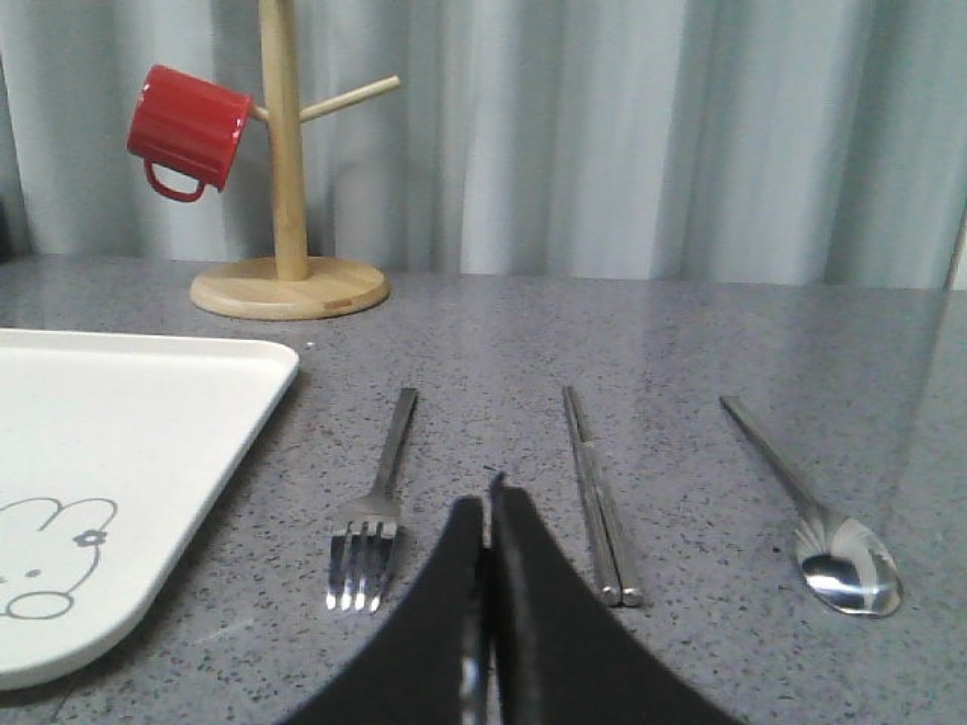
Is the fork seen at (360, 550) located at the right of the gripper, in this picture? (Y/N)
N

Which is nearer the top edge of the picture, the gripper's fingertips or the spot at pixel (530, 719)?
the gripper's fingertips

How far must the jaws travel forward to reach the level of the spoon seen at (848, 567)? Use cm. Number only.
13.9

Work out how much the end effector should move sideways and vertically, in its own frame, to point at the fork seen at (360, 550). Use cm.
4.8 to the left, 9.9 down

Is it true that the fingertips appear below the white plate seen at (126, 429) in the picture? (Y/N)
Y

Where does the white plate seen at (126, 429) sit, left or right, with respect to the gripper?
left

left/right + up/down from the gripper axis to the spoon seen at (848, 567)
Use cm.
13.5 to the right, 10.7 down

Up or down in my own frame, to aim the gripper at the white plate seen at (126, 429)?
down

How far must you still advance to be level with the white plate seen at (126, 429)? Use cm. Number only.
22.9

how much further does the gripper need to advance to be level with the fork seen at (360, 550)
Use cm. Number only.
13.6

